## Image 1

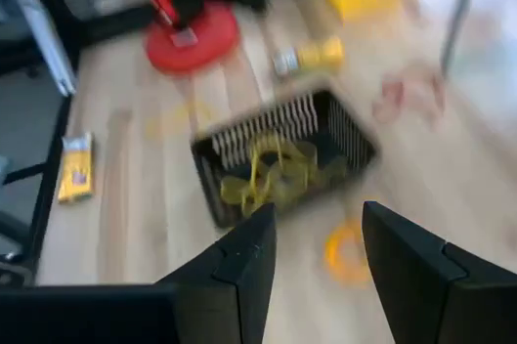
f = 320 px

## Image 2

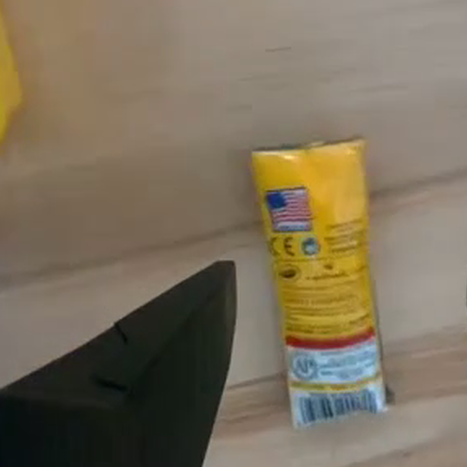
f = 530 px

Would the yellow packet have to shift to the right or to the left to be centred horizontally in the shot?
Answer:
left
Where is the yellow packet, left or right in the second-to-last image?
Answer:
left
